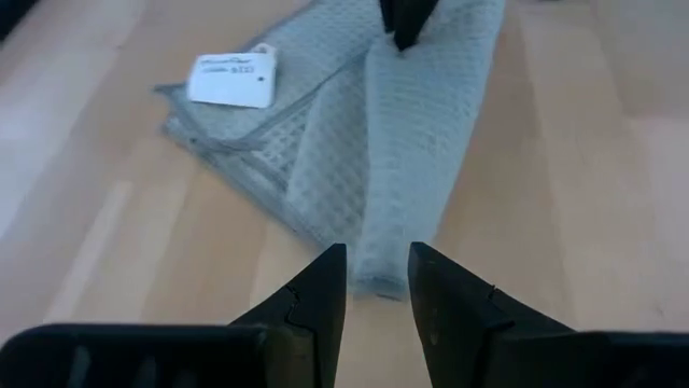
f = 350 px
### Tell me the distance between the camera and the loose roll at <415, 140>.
16 cm

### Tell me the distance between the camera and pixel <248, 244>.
17 cm

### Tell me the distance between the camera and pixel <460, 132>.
17 cm

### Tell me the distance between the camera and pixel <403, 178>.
15 cm

